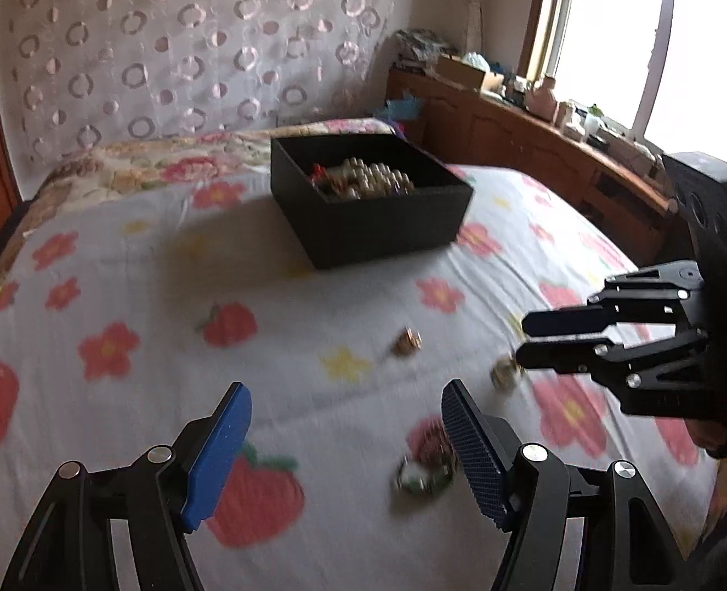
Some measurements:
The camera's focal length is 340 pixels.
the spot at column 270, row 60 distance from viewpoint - 1550 mm
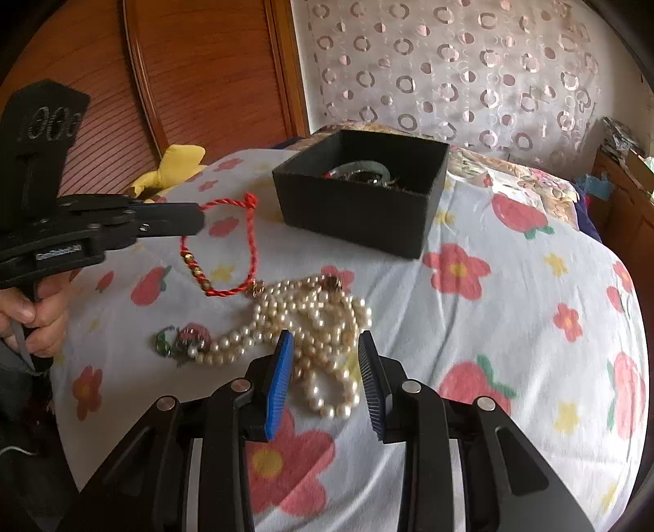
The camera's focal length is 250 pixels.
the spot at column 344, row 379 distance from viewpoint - 127 mm
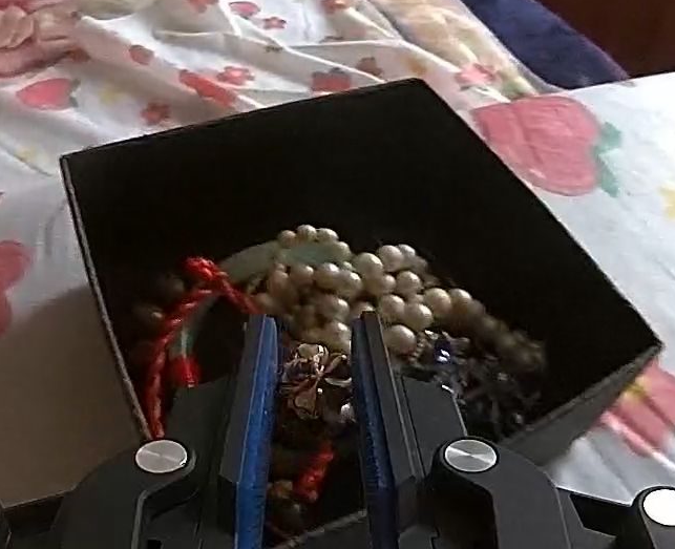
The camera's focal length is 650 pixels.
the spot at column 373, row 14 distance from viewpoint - 892 mm
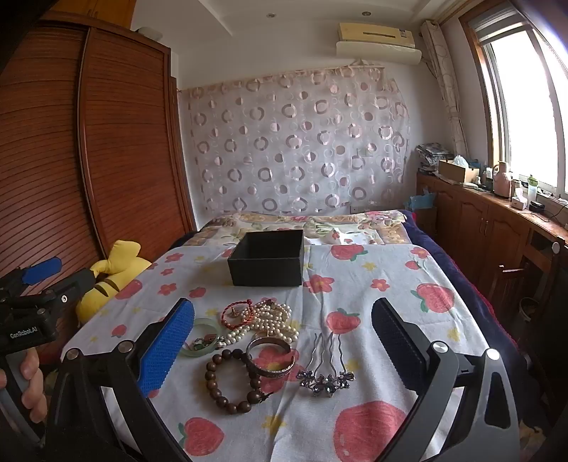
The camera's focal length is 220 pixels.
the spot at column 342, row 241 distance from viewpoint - 1095 mm
